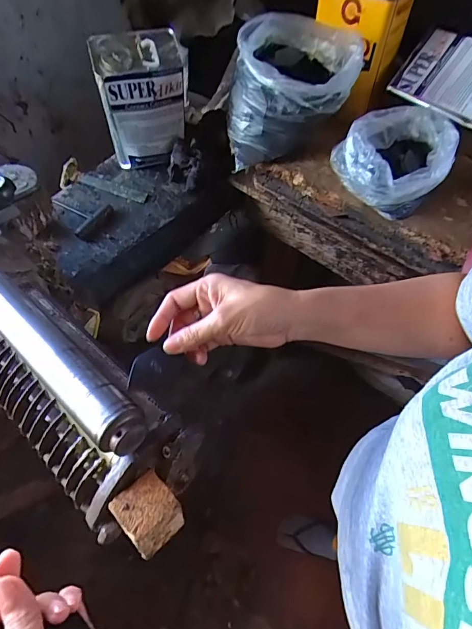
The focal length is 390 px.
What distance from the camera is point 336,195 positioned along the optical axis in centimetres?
74.9

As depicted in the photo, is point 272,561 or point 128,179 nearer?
point 128,179

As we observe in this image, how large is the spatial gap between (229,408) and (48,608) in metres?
1.14

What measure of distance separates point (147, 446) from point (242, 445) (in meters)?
1.11

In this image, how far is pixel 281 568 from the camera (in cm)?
108.3

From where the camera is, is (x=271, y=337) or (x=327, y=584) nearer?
(x=271, y=337)

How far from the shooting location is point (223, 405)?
1364mm

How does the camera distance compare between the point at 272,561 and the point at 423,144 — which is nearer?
the point at 423,144

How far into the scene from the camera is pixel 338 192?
75.0 cm

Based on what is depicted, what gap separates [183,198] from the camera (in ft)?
2.79

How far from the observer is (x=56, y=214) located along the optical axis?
84.4cm

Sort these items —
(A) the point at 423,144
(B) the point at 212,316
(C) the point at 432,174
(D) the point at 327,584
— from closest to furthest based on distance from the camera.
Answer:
(B) the point at 212,316 < (C) the point at 432,174 < (A) the point at 423,144 < (D) the point at 327,584

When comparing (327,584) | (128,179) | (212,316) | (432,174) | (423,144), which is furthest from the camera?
(327,584)

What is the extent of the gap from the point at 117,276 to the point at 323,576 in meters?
0.97

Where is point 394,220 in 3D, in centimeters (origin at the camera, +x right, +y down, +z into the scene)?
(29.4, -17.4, 71.9)

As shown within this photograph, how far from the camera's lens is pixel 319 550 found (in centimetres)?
109.5

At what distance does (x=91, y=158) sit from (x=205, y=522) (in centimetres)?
117.6

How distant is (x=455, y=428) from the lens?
239mm

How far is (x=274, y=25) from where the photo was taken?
0.79 metres

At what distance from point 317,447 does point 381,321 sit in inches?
43.34

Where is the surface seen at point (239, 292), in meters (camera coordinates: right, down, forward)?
(0.003, -0.019, 0.339)

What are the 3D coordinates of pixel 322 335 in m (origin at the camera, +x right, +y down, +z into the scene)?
(0.081, 0.019, 0.362)

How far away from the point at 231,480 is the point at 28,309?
108.9 cm
